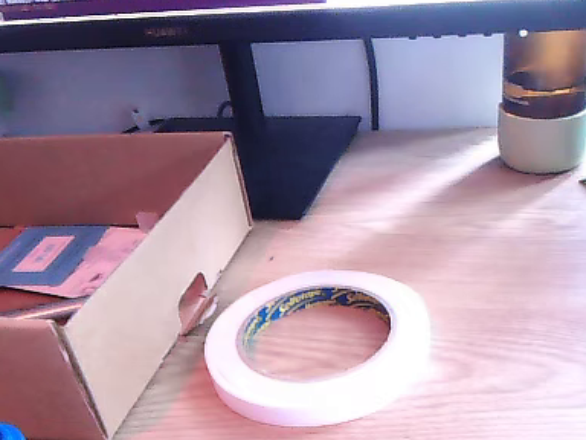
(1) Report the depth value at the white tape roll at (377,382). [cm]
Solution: From the lens, the white tape roll at (377,382) is about 31.0 centimetres away.
